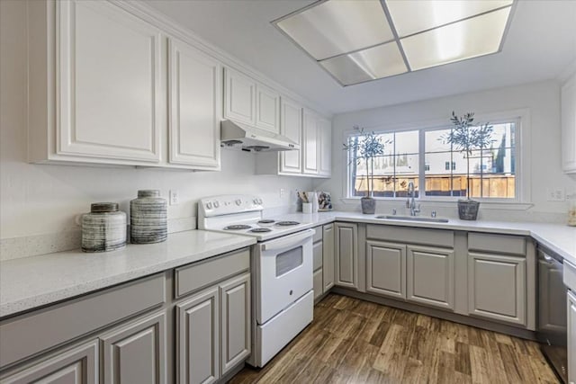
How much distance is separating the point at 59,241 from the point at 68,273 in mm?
507

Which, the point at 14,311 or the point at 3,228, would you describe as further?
the point at 3,228

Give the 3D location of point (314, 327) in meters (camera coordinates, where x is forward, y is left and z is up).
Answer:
(2.39, -0.24, -1.21)

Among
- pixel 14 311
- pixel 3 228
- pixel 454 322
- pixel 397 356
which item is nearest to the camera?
pixel 14 311

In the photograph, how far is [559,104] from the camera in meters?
2.52

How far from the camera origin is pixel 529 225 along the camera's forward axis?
93.9 inches

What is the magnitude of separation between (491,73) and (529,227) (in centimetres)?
138

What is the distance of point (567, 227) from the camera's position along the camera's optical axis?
2225 millimetres

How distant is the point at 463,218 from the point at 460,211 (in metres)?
0.08

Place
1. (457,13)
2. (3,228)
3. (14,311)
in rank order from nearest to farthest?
(14,311) → (3,228) → (457,13)

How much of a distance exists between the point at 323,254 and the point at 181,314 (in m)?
1.76

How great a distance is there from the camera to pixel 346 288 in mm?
3080

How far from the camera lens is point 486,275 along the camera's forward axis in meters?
2.30

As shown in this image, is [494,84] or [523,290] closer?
[523,290]

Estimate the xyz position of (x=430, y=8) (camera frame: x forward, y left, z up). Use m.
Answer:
(1.49, -0.79, 1.02)

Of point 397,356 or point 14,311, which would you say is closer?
point 14,311

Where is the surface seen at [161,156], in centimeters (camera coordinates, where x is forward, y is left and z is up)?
(163, 77, 21)

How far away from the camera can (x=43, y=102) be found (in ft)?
4.00

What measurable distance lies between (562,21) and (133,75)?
2.53 metres

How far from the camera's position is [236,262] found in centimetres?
170

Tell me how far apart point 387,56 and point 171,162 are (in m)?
1.76

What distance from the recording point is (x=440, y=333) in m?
2.32

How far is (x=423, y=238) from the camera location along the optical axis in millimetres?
2564
